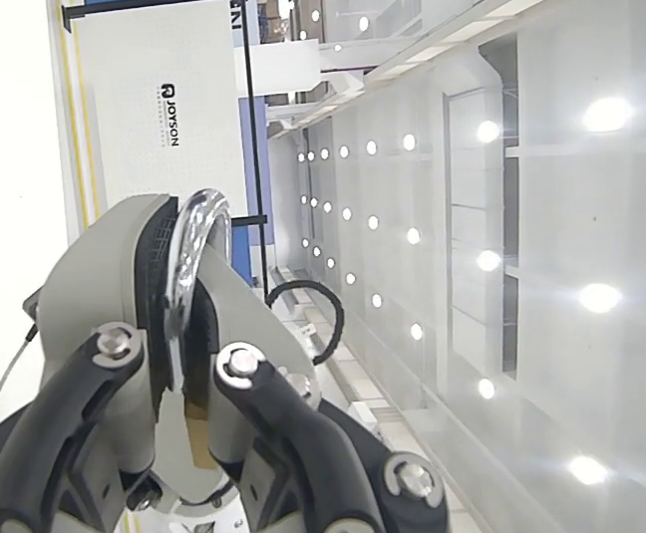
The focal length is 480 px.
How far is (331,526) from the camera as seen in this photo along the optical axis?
2.66 inches

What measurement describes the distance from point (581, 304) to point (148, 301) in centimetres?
543.4

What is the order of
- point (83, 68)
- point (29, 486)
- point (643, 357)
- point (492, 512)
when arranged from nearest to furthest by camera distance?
point (29, 486) → point (83, 68) → point (643, 357) → point (492, 512)

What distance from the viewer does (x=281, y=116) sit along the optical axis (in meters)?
7.602

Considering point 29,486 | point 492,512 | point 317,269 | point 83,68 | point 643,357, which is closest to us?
point 29,486

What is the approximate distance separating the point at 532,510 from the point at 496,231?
2866mm

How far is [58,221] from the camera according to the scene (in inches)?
22.02

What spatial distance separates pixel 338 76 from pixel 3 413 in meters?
7.256

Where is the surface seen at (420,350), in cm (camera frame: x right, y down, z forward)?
(127.7, 113.3, 709.0)

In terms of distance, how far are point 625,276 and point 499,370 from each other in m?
1.798

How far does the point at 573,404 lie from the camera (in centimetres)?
509.4

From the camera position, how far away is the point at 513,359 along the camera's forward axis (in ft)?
19.264

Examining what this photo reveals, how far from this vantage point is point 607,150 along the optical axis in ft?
15.274

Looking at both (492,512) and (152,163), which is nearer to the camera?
(152,163)

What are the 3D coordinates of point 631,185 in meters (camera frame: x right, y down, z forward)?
(2.468, -0.664, 4.508)

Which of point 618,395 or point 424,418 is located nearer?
point 618,395

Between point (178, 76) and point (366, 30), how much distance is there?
16.505 ft

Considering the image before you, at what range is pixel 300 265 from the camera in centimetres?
789.1

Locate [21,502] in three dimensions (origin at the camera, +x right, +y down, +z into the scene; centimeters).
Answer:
(-4.1, 3.3, 5.8)

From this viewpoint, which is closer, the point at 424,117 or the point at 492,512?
the point at 492,512

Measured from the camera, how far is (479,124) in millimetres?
5981

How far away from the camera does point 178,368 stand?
0.387 ft

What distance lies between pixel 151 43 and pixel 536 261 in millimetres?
4373
